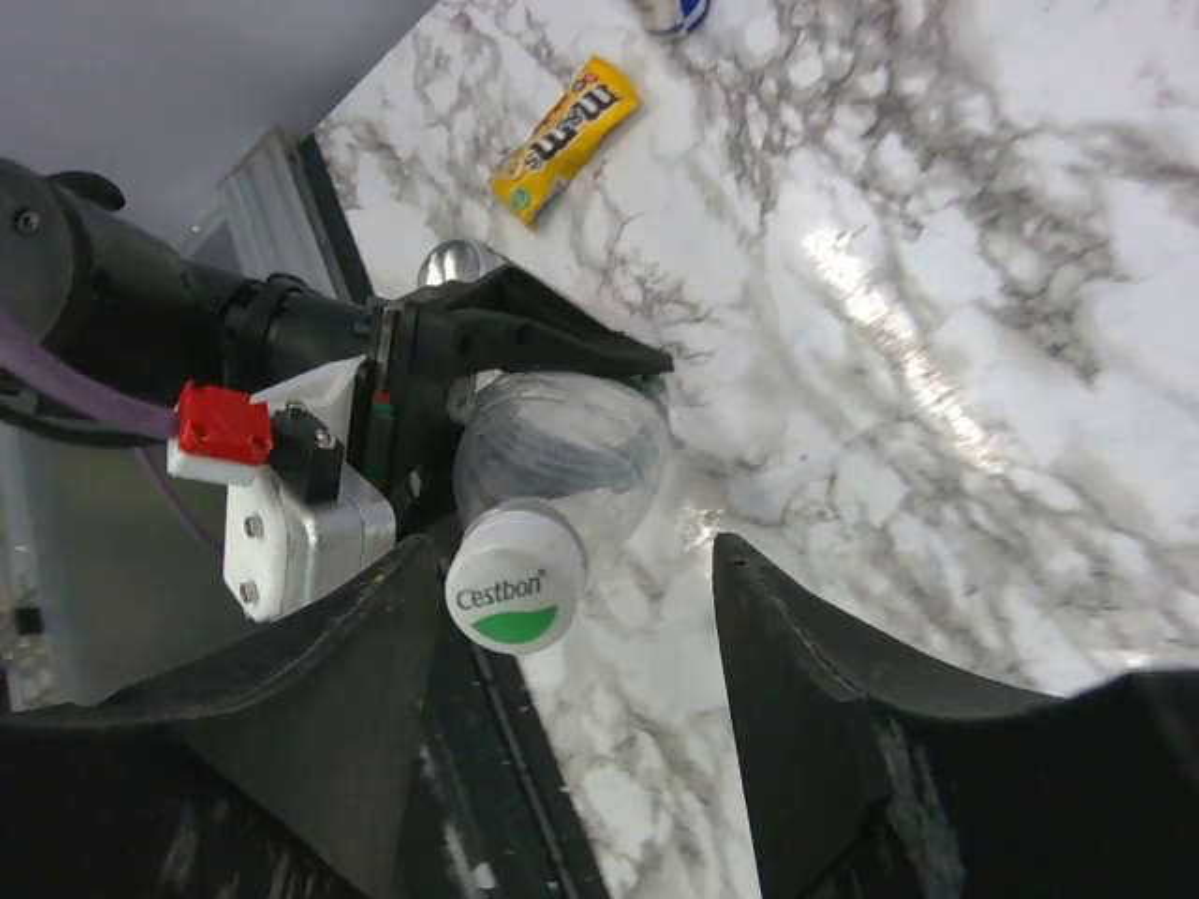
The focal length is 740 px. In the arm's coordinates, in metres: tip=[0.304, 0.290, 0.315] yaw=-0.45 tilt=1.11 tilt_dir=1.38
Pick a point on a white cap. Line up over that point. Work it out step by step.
White cap: at (518, 572)
Where the gripper would land: (842, 570)
Gap right in the image ≈ -0.021 m
Gap up in the image ≈ -0.003 m
Image right, in the arm's axes = (cos(yaw), sin(yaw)) = (cos(-0.45), sin(-0.45)) = (0.900, -0.435)
Image up, in the arm's axes = (-sin(yaw), cos(yaw)) = (0.435, 0.900)
Move = gap right × image right + gap up × image up = -0.021 × (0.900, -0.435) + (-0.003) × (0.435, 0.900) = (-0.020, 0.006) m
Target = tip + move = (0.304, 0.290) + (-0.020, 0.006) = (0.284, 0.296) m
Length of the move = √((-0.020)² + 0.006²) = 0.021 m
Lined up already (within 0.02 m)? 0.021 ≥ 0.02, so no
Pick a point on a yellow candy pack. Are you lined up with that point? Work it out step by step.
Yellow candy pack: at (602, 98)
Where the gripper would land: (842, 570)
Gap right in the image ≈ -0.133 m
Gap up in the image ≈ 0.326 m
Image right, in the arm's axes = (cos(yaw), sin(yaw)) = (cos(-0.45), sin(-0.45)) = (0.900, -0.435)
Image up, in the arm's axes = (-sin(yaw), cos(yaw)) = (0.435, 0.900)
Move = gap right × image right + gap up × image up = -0.133 × (0.900, -0.435) + 0.326 × (0.435, 0.900) = (0.022, 0.351) m
Target = tip + move = (0.304, 0.290) + (0.022, 0.351) = (0.326, 0.641) m
Length of the move = √(0.022² + 0.351²) = 0.352 m
Lined up (within 0.02 m)? 0.352 ≥ 0.02, so no
